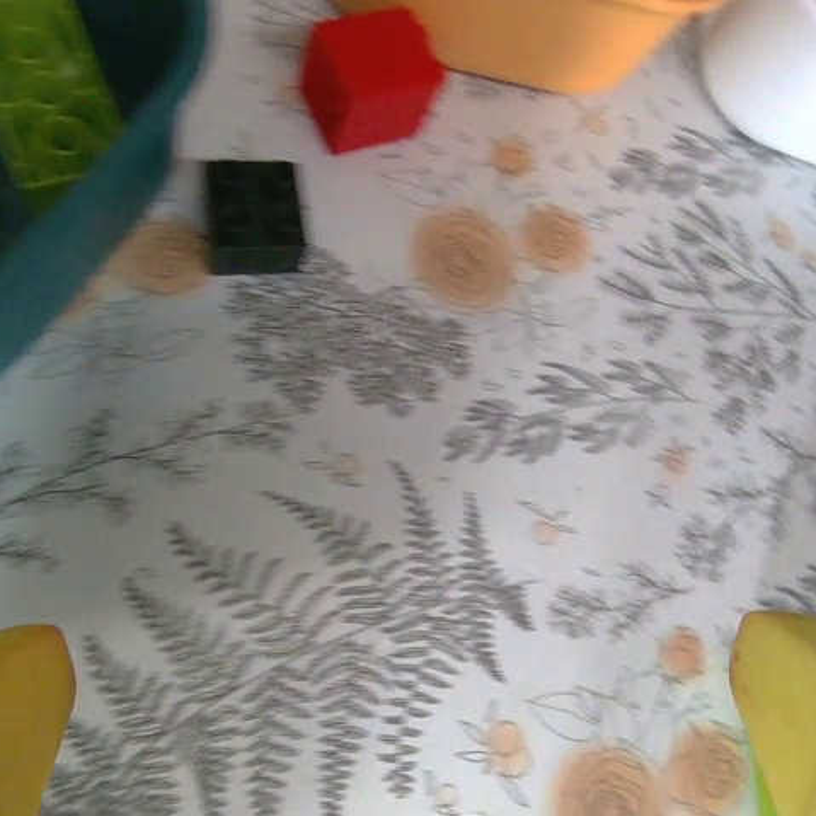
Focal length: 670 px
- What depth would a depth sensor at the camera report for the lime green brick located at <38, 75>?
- 19.5 centimeters.
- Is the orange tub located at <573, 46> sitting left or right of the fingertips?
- Right for the orange tub.
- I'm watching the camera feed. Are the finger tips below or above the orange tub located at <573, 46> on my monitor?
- In the shot, the finger tips are below the orange tub located at <573, 46>.
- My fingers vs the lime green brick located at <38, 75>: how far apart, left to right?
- That's 10.6 centimeters left.
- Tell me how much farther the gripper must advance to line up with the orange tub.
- 21.1 centimeters.
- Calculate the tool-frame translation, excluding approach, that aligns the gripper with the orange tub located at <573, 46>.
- Go 6.7 centimeters right and 8.7 centimeters up.
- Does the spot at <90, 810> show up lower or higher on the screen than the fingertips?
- The spot at <90, 810> is lower in the photo.
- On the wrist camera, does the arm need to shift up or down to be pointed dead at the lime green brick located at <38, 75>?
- Up, in the camera frame.
